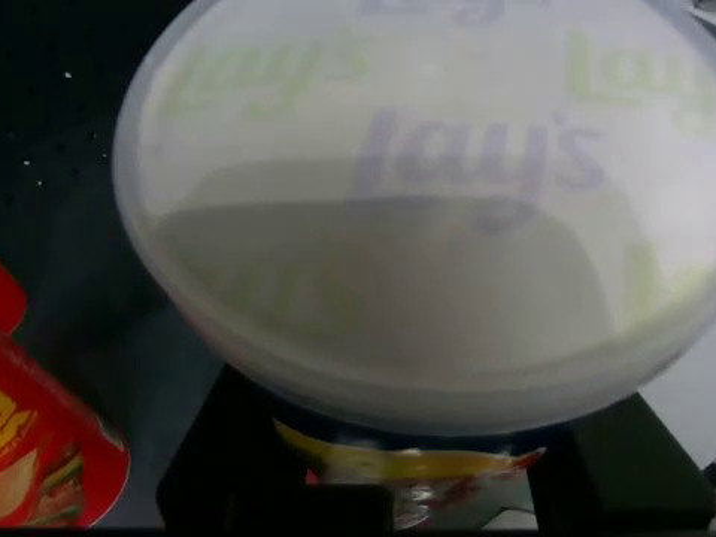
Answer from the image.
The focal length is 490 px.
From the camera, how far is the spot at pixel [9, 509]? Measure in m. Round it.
roughly 0.20 metres

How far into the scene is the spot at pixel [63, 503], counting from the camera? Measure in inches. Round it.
roughly 9 inches

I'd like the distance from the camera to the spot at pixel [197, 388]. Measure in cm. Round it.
roughly 30 centimetres

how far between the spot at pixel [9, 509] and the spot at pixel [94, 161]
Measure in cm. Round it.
roughly 28 centimetres

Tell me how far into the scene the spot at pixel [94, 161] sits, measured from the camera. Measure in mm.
roughly 397 millimetres

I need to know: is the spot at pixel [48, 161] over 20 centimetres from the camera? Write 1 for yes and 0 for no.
1

